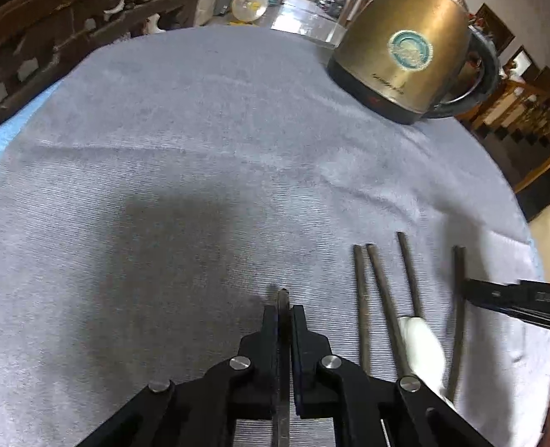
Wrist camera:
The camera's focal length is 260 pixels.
Distance of the surface at 453,331 from the lens?
(A) 0.116 meters (B) 0.164 meters
=> (B) 0.164 meters
Let me check the distance from the surface at 429,199 to the surface at 302,439.
(A) 0.444 meters (B) 0.077 meters (C) 0.247 meters (D) 0.138 meters
=> (C) 0.247 meters
Compute the norm of the vector from the surface at 336,372 to the surface at 453,331.
(A) 0.037 meters (B) 0.167 meters (C) 0.079 meters (D) 0.018 meters
=> (B) 0.167 meters
What depth would a depth sensor at the camera report for the surface at 302,439?
(A) 0.027 meters (B) 0.014 meters (C) 0.098 meters (D) 0.052 meters
=> (C) 0.098 meters
